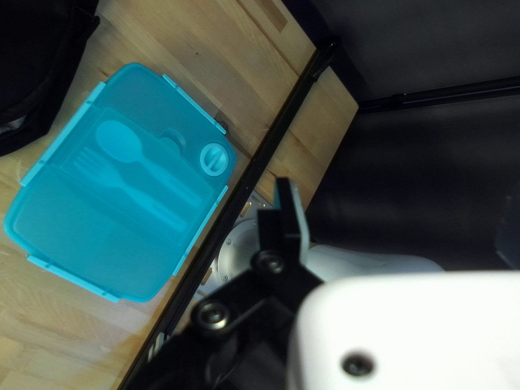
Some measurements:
To fit around the lunch box, the fingers should spread twenty-four centimetres.
